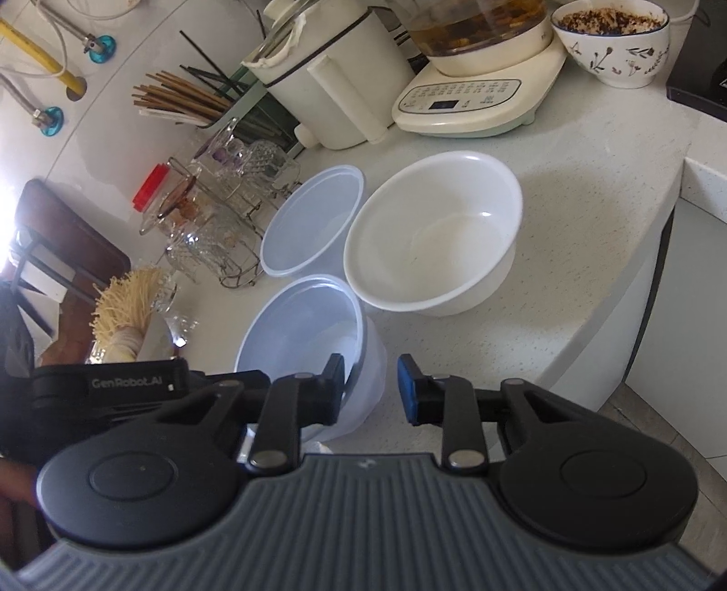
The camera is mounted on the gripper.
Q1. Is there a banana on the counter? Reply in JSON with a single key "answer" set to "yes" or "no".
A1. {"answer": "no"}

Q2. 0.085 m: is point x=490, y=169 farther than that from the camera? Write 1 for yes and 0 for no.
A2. 1

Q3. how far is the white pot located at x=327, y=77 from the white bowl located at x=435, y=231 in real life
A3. 0.184 m

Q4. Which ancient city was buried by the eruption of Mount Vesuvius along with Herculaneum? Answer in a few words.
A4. Pompeii, in Italy

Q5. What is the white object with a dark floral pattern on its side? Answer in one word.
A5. Bowl

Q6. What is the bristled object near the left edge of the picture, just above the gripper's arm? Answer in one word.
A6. Brush

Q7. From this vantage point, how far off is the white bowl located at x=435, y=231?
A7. 0.252 m

